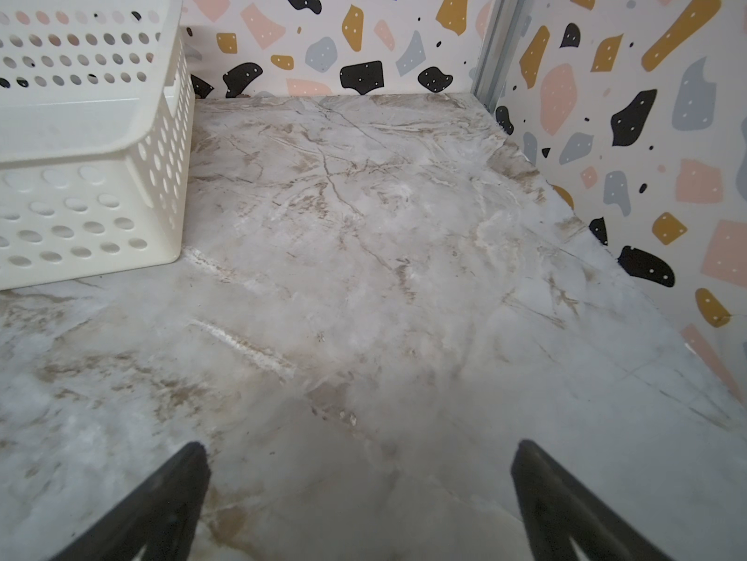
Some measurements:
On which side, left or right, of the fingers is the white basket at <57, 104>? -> Left.
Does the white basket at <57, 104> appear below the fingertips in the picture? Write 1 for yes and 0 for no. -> 0.
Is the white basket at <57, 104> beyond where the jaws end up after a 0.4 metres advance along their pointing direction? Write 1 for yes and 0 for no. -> 0
